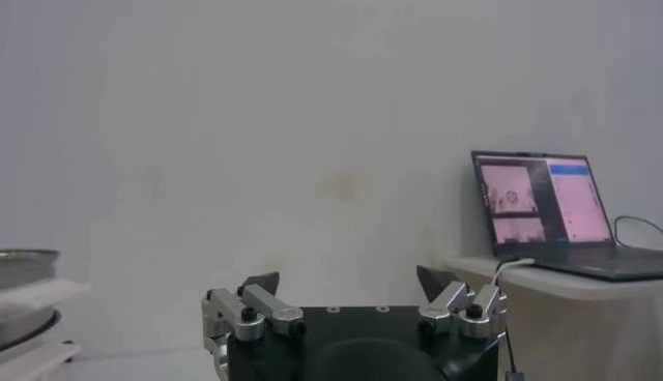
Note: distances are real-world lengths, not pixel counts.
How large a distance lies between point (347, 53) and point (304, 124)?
0.202 metres

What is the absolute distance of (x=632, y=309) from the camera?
2.815 ft

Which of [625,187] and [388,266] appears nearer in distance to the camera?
[388,266]

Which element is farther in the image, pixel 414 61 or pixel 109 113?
pixel 414 61

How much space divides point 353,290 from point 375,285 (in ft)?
0.174

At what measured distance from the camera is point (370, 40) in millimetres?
807

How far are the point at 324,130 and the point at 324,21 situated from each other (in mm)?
256

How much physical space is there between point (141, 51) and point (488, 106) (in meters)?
0.820

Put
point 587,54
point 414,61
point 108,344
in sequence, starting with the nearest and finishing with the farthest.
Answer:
point 108,344
point 414,61
point 587,54

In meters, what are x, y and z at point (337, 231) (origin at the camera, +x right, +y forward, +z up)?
(0.007, 0.764, -0.077)

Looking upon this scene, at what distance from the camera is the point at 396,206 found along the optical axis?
2.637 feet

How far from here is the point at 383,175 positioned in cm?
80.0

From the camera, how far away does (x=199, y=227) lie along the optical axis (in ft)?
2.275

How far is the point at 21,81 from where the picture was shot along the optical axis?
2.132 feet

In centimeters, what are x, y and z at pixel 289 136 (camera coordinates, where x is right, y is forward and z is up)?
(-9.7, 74.8, 13.3)

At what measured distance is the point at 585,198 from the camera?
34.13 inches

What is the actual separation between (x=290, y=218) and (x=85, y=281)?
40.6 centimetres

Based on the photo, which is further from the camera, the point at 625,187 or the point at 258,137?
the point at 625,187

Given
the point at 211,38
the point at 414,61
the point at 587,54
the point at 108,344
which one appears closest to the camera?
the point at 108,344

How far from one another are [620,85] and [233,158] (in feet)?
3.673

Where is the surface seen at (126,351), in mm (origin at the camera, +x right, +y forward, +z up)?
(-391, 637, -292)

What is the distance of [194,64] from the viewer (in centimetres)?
70.8

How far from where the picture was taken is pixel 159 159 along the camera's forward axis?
0.685 m
